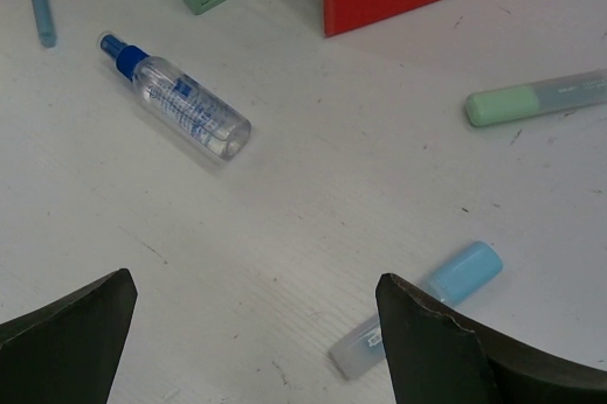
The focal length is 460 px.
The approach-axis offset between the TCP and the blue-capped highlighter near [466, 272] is 7 cm.
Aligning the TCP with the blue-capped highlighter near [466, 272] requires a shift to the right.
